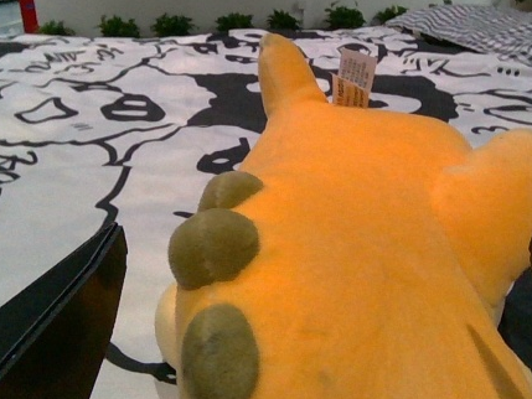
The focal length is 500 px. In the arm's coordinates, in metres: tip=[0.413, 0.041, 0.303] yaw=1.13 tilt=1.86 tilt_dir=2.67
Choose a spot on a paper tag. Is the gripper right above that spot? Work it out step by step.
Paper tag: at (355, 77)
Where the gripper would land: (328, 346)
Error right in the image: about 0.033 m
Error up in the image: about 0.184 m
Image right, in the arm's axes = (cos(yaw), sin(yaw)) = (cos(1.13), sin(1.13)) = (0.427, 0.904)
Image up, in the arm's axes = (-sin(yaw), cos(yaw)) = (-0.904, 0.427)
Move = error right * image right + error up * image up = 0.033 * (0.427, 0.904) + 0.184 * (-0.904, 0.427) = (-0.152, 0.108) m
Goal = tip + move = (0.413, 0.041) + (-0.152, 0.108) = (0.261, 0.149) m
Length of the move = sqrt((-0.152)^2 + 0.108^2) = 0.186 m
Lined up (within 0.02 m)? 0.186 >= 0.02, so no
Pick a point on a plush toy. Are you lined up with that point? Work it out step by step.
Plush toy: at (383, 239)
Where the gripper would land: (328, 346)
Error right in the image: about 0.020 m
Error up in the image: about 0.040 m
Image right, in the arm's axes = (cos(yaw), sin(yaw)) = (cos(1.13), sin(1.13)) = (0.427, 0.904)
Image up, in the arm's axes = (-sin(yaw), cos(yaw)) = (-0.904, 0.427)
Move = error right * image right + error up * image up = 0.020 * (0.427, 0.904) + 0.040 * (-0.904, 0.427) = (-0.028, 0.035) m
Goal = tip + move = (0.413, 0.041) + (-0.028, 0.035) = (0.385, 0.076) m
Length of the move = sqrt((-0.028)^2 + 0.035^2) = 0.045 m
Lined up (within 0.02 m)? 0.045 >= 0.02, so no
